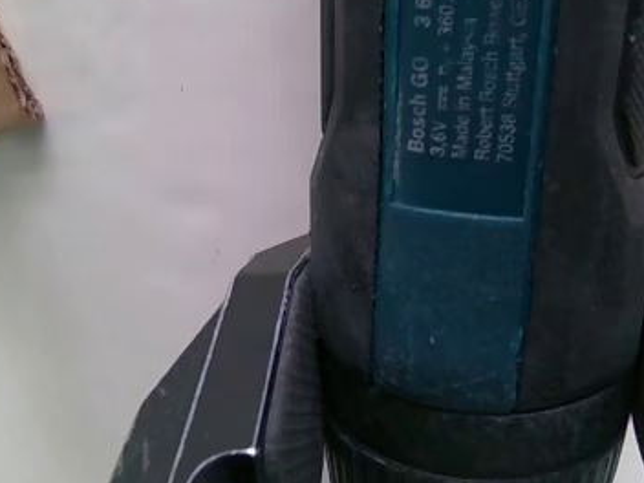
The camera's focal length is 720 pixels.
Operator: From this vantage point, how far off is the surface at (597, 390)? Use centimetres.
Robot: 7.2 centimetres
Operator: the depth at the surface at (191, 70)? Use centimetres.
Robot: 10.9 centimetres
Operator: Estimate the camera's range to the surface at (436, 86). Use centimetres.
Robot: 6.3 centimetres
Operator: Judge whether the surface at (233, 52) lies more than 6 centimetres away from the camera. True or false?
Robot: true
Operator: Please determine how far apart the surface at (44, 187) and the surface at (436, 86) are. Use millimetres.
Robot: 85 millimetres
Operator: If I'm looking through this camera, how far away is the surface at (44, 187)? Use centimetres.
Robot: 12.6 centimetres
